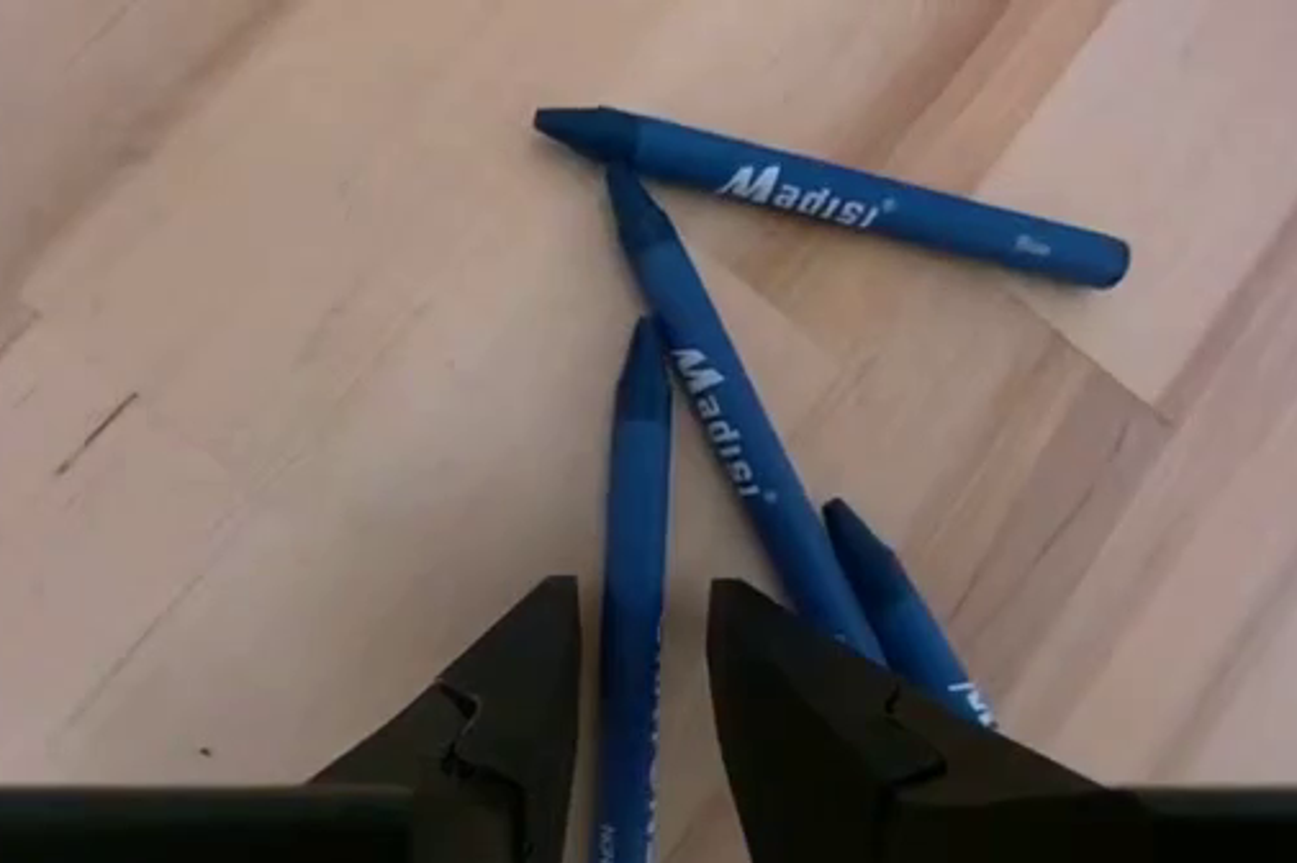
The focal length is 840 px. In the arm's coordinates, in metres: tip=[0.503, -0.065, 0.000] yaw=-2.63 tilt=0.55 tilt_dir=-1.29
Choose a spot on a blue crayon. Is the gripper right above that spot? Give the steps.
Blue crayon: at (638, 486)
Spot straight below the gripper: (651, 607)
Gap right in the image ≈ -0.003 m
Gap up in the image ≈ 0.015 m
Image right, in the arm's axes = (cos(yaw), sin(yaw)) = (cos(-2.63), sin(-2.63)) = (-0.872, -0.490)
Image up, in the arm's axes = (-sin(yaw), cos(yaw)) = (0.490, -0.872)
Move = gap right · image right + gap up · image up = -0.003 · (-0.872, -0.490) + 0.015 · (0.490, -0.872) = (0.010, -0.012) m
Goal = tip + move = (0.503, -0.065) + (0.010, -0.012) = (0.513, -0.077) m
Distance to move = √(0.010² + (-0.012)²) = 0.016 m
Lined up (within 0.02 m)? 0.016 < 0.02, so yes
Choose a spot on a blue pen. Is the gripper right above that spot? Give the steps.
Blue pen: at (684, 155)
Spot straight below the gripper: (651, 607)
Gap right in the image ≈ 0.003 m
Gap up in the image ≈ 0.060 m
Image right, in the arm's axes = (cos(yaw), sin(yaw)) = (cos(-2.63), sin(-2.63)) = (-0.872, -0.490)
Image up, in the arm's axes = (-sin(yaw), cos(yaw)) = (0.490, -0.872)
Move = gap right · image right + gap up · image up = 0.003 · (-0.872, -0.490) + 0.060 · (0.490, -0.872) = (0.027, -0.054) m
Goal = tip + move = (0.503, -0.065) + (0.027, -0.054) = (0.530, -0.119) m
Distance to move = √(0.027² + (-0.054)²) = 0.060 m
Lined up (within 0.02 m)? 0.060 ≥ 0.02, so no
